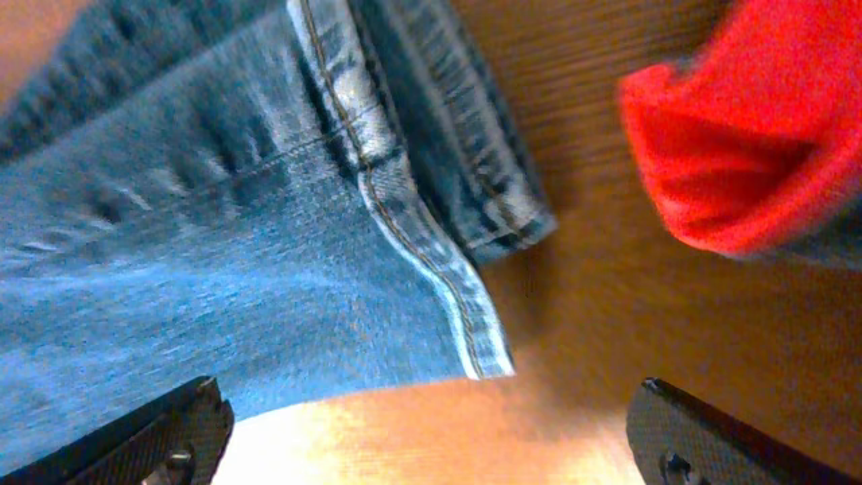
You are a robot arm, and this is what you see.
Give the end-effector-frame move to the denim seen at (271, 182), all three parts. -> 1.8 inches to the left, 1.3 inches up, 2.1 inches forward.
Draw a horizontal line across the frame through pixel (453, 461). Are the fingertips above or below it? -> Above.
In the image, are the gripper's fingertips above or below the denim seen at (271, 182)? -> Below.
